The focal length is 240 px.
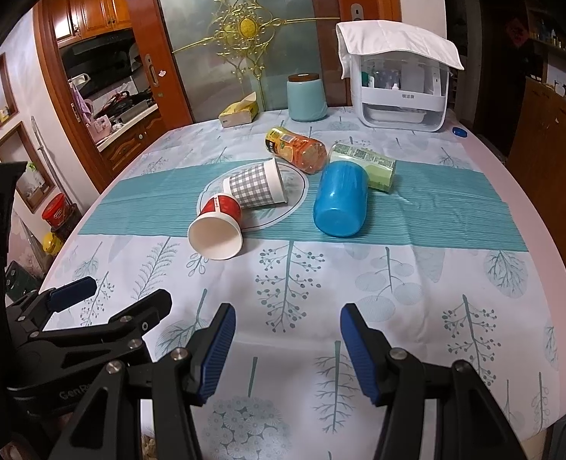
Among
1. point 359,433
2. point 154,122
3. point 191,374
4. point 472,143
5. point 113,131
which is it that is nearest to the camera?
point 191,374

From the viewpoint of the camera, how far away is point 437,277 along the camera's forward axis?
9.44 inches

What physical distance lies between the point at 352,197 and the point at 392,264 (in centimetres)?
9.9

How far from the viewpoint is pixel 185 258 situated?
32.9cm

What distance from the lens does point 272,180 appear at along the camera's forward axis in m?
0.329

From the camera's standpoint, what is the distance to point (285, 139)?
1.388ft

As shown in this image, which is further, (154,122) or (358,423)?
(154,122)

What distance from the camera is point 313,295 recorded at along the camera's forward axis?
10.10 inches

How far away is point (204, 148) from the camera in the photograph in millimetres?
608

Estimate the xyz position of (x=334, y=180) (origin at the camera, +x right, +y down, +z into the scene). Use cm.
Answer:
(6.8, -6.6, 30.3)

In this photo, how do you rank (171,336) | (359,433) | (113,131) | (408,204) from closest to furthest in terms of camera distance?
1. (359,433)
2. (171,336)
3. (408,204)
4. (113,131)

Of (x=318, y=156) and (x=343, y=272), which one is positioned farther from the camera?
(x=318, y=156)

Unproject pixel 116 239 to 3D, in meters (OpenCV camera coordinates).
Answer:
(-0.340, 0.014, 0.392)

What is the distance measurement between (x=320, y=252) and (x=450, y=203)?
0.248 metres

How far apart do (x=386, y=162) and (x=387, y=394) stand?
0.333 m

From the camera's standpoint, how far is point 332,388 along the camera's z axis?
180mm

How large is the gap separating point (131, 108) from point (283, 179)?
176.7 centimetres

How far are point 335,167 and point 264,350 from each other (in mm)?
253

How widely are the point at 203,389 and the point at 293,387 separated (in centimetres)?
16.0

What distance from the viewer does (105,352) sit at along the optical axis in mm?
72

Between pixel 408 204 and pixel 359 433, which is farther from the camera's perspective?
pixel 408 204

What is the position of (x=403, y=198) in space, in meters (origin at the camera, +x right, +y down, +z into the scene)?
(0.196, -0.054, 0.345)

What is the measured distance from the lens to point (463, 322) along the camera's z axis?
19.2 cm
